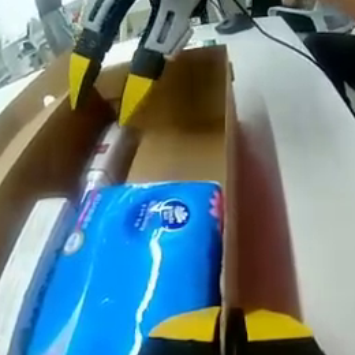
1. Tell which is farther away: the point at (26, 253) or the point at (343, 201).
The point at (343, 201).
2. How far does the camera sit from the blue soft pack at (125, 269)?
5.3 inches.
3. Is the thin white box at (22, 283) at less than 10 inches from the camera?
Yes.
4. Give the depth of the point at (131, 191) relative to the camera.
6.9 inches.
